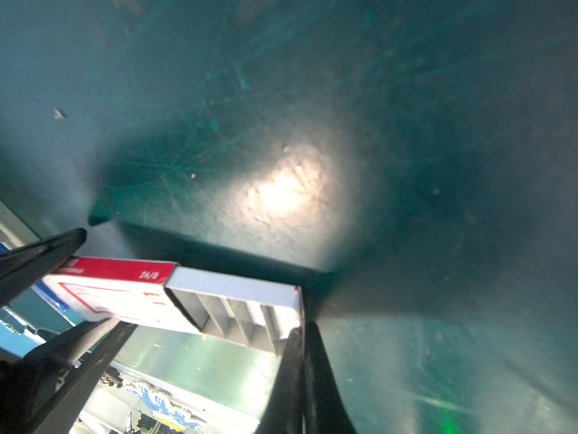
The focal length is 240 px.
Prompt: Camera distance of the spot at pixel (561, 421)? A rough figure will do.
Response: About 9 cm.

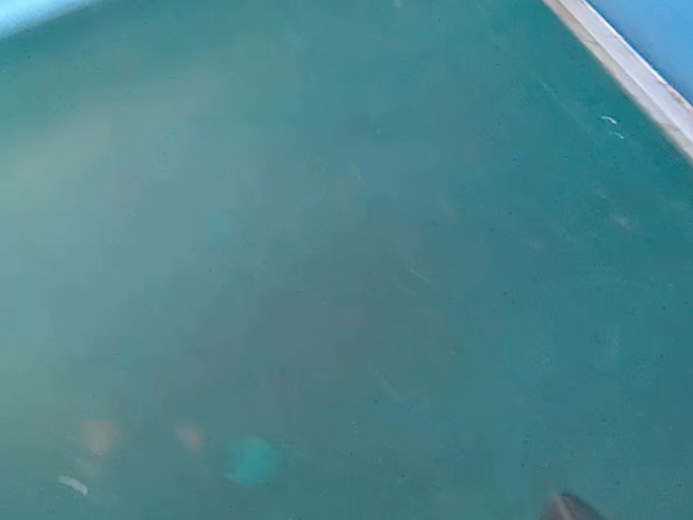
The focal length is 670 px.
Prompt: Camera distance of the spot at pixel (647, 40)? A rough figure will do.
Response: About 38 cm.

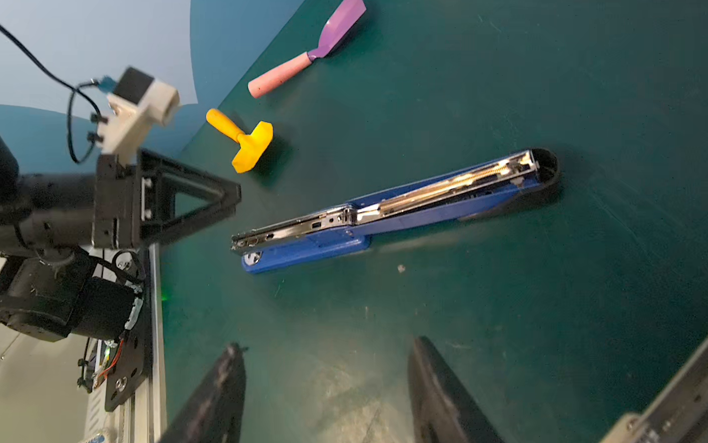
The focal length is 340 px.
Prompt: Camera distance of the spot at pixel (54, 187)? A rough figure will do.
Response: About 22 cm.

